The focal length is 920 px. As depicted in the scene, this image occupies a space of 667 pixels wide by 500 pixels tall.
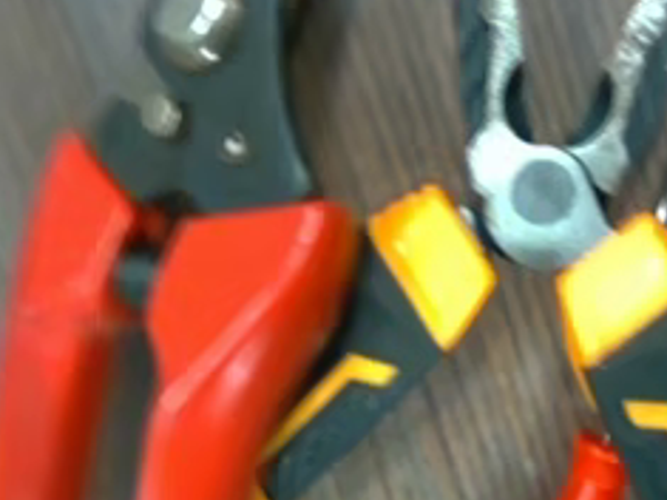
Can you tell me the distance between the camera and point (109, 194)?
0.123 metres

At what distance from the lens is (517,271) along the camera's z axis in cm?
14.0

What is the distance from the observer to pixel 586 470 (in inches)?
5.22

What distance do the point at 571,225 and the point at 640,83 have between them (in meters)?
0.020

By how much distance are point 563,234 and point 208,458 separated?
5.3 cm

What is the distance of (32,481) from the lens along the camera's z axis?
0.127m

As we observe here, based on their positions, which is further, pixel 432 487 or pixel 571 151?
pixel 432 487

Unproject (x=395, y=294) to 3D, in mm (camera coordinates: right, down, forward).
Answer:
(8, 6, 120)

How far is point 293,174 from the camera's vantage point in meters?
0.117

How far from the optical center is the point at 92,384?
5.00 inches

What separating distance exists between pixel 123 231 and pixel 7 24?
0.043 metres

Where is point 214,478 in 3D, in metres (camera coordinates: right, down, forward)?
(-0.014, 0.028, 0.109)

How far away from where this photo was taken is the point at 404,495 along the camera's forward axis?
0.149 meters

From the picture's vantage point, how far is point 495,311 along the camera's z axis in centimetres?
14.2

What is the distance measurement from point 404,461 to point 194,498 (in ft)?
0.160

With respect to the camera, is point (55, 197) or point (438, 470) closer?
point (55, 197)

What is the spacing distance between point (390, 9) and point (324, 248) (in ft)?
0.135

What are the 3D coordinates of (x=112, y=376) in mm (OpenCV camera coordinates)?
(-31, 18, 130)

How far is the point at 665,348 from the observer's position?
4.51 inches

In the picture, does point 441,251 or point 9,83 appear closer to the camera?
point 441,251

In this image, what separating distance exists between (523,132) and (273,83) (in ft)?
0.113
